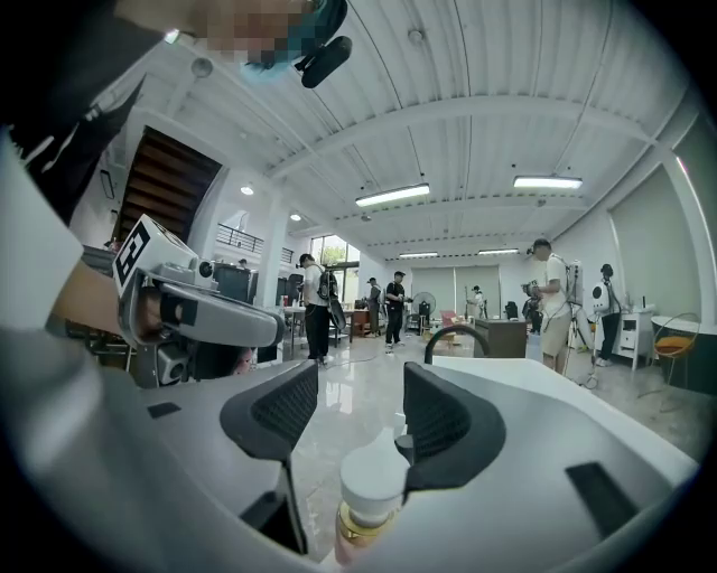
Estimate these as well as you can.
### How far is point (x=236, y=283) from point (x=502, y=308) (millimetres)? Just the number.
6541

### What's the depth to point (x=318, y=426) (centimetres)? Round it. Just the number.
104

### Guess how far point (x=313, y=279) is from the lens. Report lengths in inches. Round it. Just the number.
90

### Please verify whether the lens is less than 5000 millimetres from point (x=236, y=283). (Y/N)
Y

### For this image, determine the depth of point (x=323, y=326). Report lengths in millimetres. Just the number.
2380

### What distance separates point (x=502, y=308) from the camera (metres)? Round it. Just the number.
4.27

